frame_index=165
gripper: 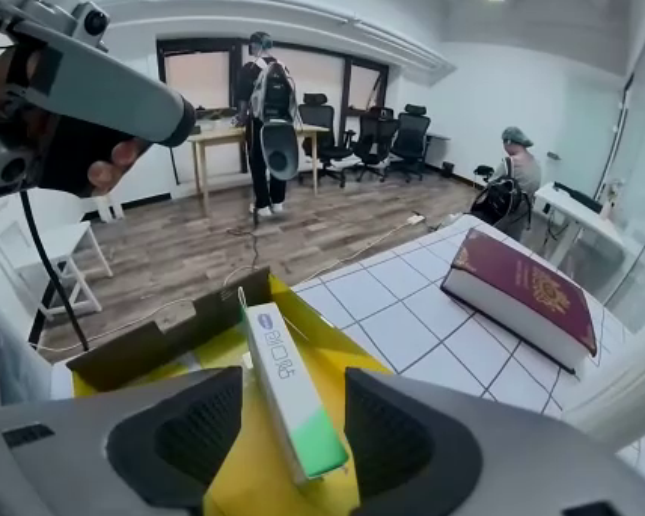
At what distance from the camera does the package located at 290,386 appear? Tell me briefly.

0.4 ft from the camera.

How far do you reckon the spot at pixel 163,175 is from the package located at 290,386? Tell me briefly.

Close to 9.2 ft.

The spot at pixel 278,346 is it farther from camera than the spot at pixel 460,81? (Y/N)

N

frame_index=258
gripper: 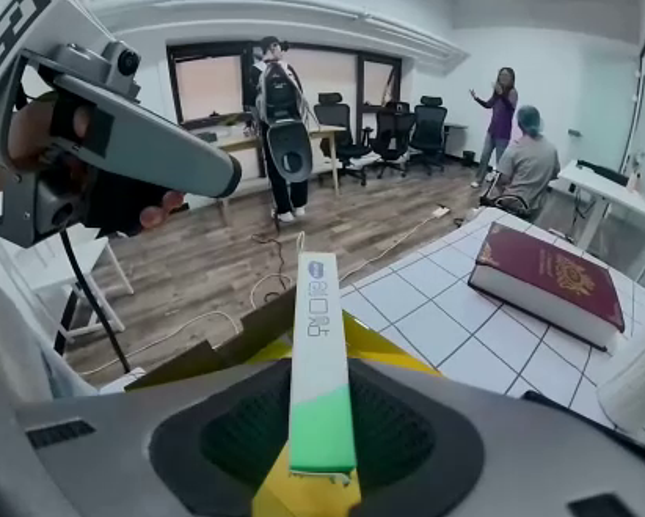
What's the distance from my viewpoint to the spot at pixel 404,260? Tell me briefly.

That's 1.2 ft.

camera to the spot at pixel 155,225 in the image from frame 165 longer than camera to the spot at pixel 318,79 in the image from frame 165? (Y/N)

N

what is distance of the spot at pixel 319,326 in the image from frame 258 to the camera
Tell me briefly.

Roughly 0.4 ft.

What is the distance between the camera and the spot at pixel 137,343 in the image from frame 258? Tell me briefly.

Estimated at 3.5 ft.

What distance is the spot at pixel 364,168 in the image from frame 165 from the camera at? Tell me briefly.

Depth: 10.8 ft.

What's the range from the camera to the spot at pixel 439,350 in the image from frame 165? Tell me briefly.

Around 0.7 ft.

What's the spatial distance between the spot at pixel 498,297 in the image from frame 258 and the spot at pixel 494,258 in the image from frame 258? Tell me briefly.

About 0.2 ft.

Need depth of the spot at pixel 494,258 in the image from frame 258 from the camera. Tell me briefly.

About 0.9 ft from the camera.

